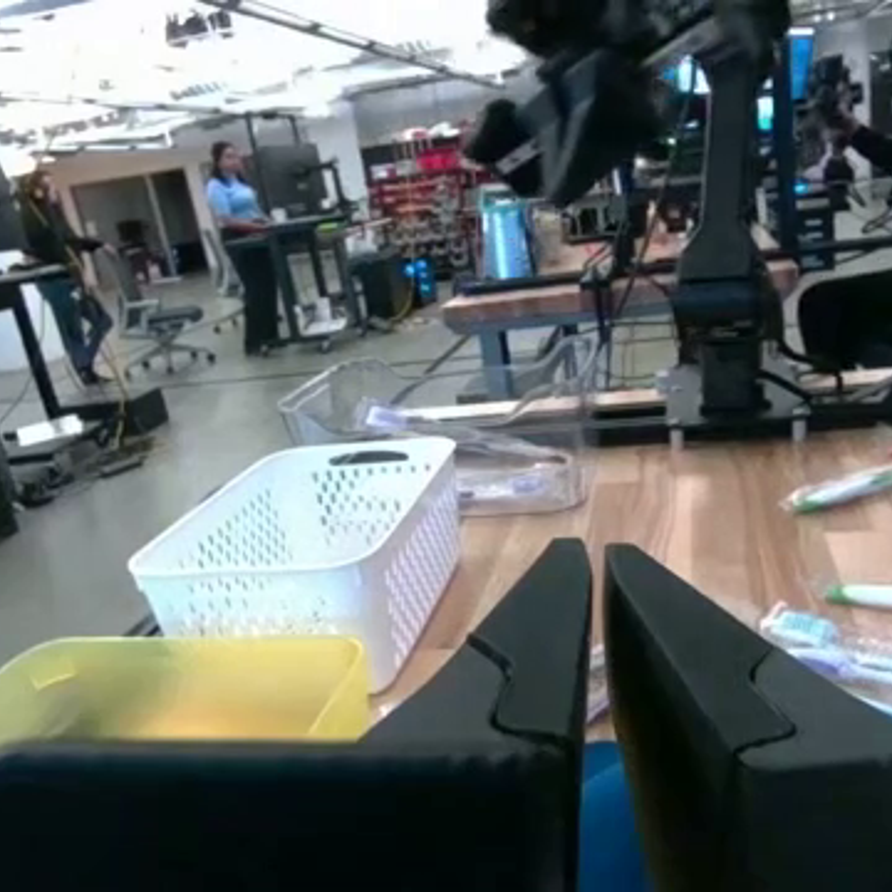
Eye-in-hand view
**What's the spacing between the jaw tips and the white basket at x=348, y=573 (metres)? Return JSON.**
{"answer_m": 0.33}

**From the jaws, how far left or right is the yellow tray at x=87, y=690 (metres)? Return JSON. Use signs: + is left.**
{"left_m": 0.24}

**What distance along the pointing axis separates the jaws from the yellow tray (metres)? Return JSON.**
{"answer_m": 0.25}

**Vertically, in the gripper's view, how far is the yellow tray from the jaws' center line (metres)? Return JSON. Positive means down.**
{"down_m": 0.20}

